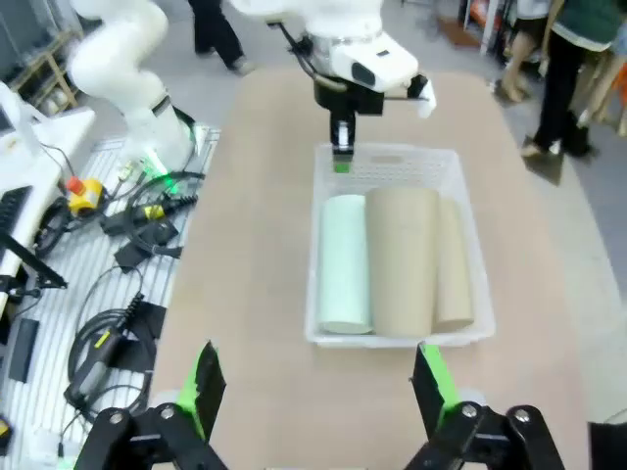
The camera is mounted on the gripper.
Depth check: is the spot at pixel x=255, y=351 in front of the spot at pixel x=551, y=17 from the camera's point of view? Yes or no?
Yes
Depth check: is the spot at pixel x=331, y=42 in front of the spot at pixel x=234, y=269 from the camera's point of view? Yes or no?
Yes
Depth check: is the spot at pixel x=81, y=217 in front of the spot at pixel x=324, y=446 from the camera's point of view? Yes or no?
No
What's the range from the camera to the spot at pixel x=264, y=400 in metres?
0.398
